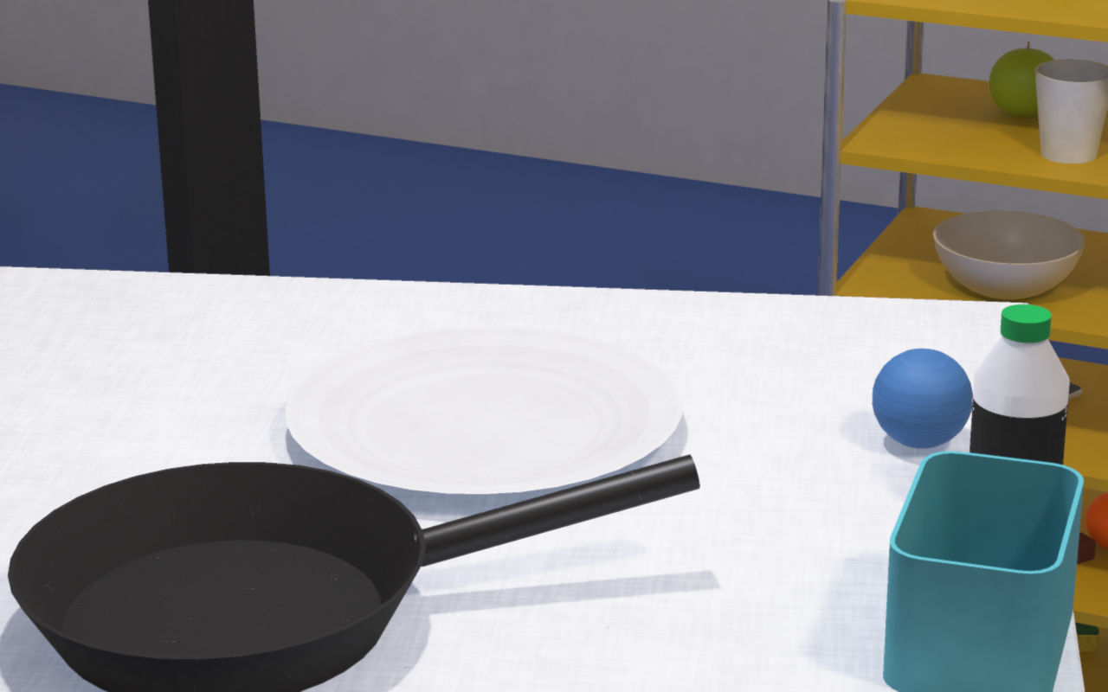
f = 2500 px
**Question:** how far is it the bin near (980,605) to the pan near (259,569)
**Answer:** 0.44 meters

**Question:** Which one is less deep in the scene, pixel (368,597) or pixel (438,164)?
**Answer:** Pixel (368,597)

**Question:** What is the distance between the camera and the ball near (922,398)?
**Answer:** 1.63 meters

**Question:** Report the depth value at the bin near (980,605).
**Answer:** 1.35 meters

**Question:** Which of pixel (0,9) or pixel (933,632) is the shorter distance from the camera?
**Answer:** Pixel (933,632)

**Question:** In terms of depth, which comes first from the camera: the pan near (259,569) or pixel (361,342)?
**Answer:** The pan near (259,569)

